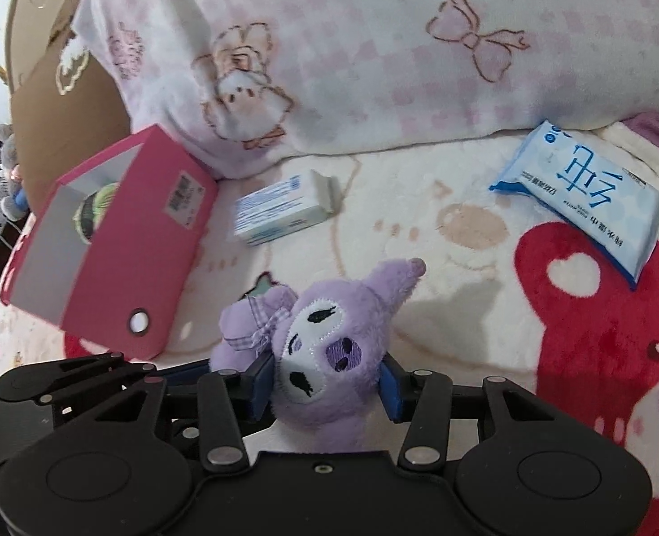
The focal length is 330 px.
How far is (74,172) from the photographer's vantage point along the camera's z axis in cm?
35.5

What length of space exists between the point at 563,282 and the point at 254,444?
226 millimetres

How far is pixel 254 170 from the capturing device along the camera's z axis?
0.327 meters

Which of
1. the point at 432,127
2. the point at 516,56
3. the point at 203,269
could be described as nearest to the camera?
the point at 516,56

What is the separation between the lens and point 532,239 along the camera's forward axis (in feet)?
0.627

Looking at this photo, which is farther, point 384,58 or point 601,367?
point 384,58

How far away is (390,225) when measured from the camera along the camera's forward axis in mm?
240

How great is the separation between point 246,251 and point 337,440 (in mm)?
204

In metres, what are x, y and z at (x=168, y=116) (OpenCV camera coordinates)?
(-0.169, -0.163, 0.300)

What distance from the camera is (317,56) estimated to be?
0.776 ft

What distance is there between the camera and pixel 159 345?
276mm

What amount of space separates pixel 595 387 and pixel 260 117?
0.329m

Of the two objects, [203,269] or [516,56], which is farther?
[203,269]

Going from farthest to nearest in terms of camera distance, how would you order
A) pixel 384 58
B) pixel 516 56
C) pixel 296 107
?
pixel 296 107 > pixel 384 58 > pixel 516 56

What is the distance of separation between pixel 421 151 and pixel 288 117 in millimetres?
119

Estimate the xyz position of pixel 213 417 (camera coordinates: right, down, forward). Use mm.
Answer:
(-26, 34, 67)

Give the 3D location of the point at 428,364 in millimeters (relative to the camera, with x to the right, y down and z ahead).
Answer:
(58, 56, 185)

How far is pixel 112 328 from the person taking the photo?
0.757 feet

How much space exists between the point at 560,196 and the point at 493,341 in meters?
0.102

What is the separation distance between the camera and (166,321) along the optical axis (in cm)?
28.6

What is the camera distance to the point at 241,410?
0.092 metres

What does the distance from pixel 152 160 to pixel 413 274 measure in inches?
9.97

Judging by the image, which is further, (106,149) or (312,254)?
(106,149)
